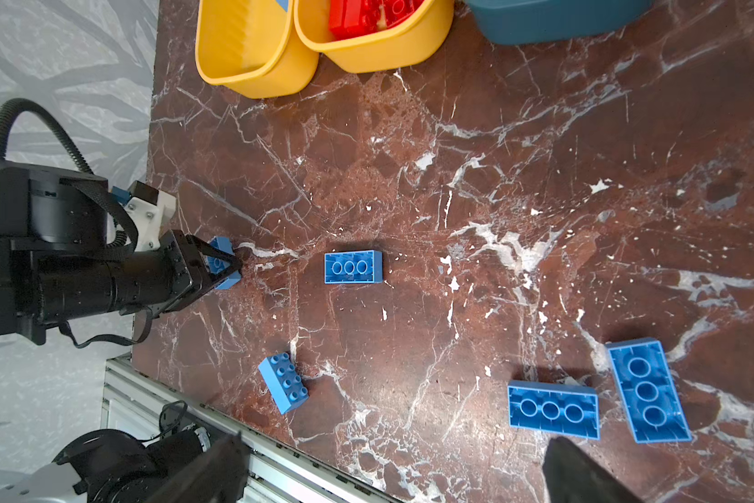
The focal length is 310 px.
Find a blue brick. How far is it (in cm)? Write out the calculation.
Position in the image: (290, 394)
Opposite edges: (270, 356), (296, 407)
Apparent size = √((296 - 270)² + (407 - 356)²) = 57 px
Real size ≈ 6.4 cm
Distance = focal length × real size / apparent size = 310 × 6.4 / 57 = 34.8 cm
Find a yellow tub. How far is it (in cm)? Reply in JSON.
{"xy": [253, 55], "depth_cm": 43.3}
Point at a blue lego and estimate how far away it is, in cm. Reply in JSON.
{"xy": [656, 417], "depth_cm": 21.8}
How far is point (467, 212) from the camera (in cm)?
30.0
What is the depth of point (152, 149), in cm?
55.3
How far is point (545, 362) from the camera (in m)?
0.27
